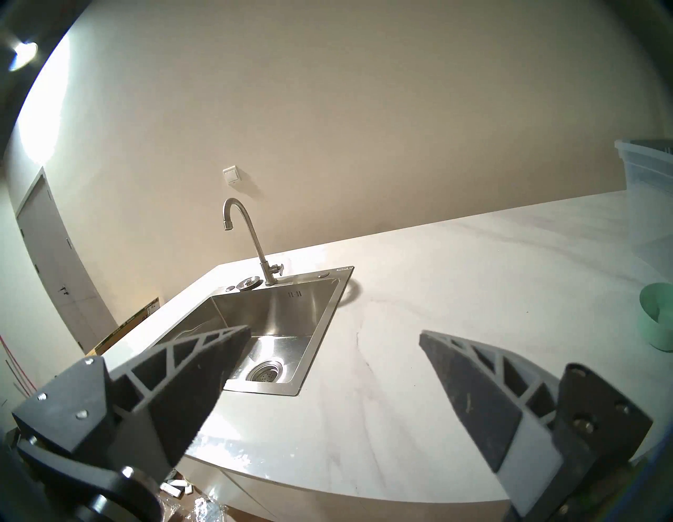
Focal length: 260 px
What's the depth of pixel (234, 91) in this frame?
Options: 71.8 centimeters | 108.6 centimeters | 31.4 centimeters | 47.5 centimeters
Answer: 108.6 centimeters
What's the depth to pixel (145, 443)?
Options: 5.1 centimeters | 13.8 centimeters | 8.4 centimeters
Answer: 5.1 centimeters
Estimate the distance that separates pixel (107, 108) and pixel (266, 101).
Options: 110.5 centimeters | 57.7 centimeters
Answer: 110.5 centimeters
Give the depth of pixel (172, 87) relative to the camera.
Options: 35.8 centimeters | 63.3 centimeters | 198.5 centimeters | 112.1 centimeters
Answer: 112.1 centimeters
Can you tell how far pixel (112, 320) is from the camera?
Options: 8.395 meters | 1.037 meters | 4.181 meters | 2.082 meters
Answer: 2.082 meters
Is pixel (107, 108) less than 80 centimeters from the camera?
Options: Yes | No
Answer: No
